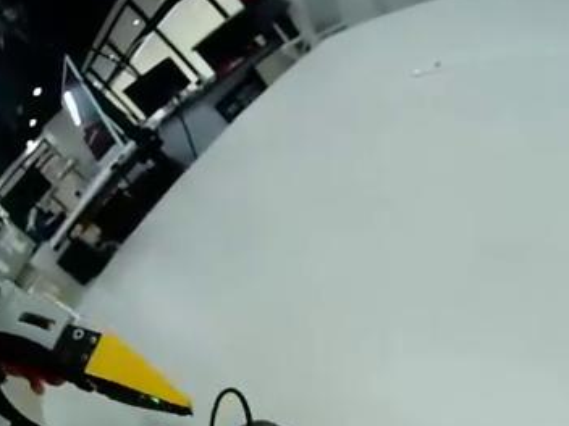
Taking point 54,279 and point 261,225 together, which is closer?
point 261,225

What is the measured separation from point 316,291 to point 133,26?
15.273 feet

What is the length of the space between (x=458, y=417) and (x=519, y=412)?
27 millimetres

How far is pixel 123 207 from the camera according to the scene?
3.476 m

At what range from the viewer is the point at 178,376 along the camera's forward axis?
0.217 metres

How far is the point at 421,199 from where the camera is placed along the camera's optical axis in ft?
0.719

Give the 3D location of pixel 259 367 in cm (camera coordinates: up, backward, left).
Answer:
(-9.0, -18.6, 1.4)

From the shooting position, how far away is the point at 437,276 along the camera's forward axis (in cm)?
16.6

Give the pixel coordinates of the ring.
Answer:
(220, 409)

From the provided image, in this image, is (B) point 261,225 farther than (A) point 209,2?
No

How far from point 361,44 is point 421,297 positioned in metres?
0.672

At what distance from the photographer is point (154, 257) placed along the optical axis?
420mm

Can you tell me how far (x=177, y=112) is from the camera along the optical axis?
2211 mm

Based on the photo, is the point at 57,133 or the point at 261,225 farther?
the point at 57,133

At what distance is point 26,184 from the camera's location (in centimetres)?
284.6

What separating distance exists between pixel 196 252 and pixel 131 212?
3525 millimetres

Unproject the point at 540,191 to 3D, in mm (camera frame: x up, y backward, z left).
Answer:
(21, -162, -153)

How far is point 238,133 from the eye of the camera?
2.087ft
